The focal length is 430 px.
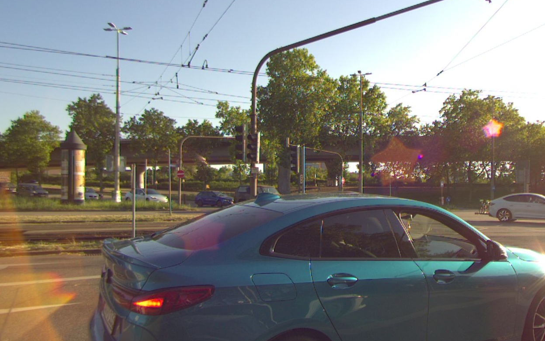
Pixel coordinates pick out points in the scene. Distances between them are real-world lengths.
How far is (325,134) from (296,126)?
516 cm

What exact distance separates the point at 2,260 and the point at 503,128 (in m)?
68.1

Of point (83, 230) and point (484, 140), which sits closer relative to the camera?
point (83, 230)

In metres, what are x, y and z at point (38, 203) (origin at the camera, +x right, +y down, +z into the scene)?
(-14.95, 2.11, 29.66)

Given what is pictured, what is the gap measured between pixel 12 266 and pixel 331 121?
5036 cm

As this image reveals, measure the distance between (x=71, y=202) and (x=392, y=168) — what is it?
55.0 metres

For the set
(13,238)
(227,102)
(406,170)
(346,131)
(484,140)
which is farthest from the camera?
(406,170)

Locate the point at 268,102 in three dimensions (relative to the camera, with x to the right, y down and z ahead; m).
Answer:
(-0.36, -7.46, 50.45)

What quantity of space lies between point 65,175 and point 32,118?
54126 mm

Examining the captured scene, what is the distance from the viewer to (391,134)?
7449 centimetres

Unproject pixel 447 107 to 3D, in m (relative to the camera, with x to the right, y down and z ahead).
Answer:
(29.11, -10.06, 69.22)

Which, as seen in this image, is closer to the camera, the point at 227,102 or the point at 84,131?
the point at 227,102

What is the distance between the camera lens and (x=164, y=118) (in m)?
79.8

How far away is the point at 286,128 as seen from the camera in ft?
157

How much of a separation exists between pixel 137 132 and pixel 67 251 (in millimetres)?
69899

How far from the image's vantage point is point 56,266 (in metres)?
8.20

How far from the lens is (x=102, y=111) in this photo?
240 feet

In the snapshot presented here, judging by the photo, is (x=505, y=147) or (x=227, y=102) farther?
(x=505, y=147)

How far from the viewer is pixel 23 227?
644 inches

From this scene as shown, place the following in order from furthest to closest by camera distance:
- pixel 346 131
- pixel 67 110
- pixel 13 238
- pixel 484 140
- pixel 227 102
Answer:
pixel 67 110 → pixel 484 140 → pixel 346 131 → pixel 227 102 → pixel 13 238

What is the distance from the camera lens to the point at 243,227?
267 centimetres

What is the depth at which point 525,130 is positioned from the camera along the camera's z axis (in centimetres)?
6704

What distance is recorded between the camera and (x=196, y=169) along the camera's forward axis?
61525 mm
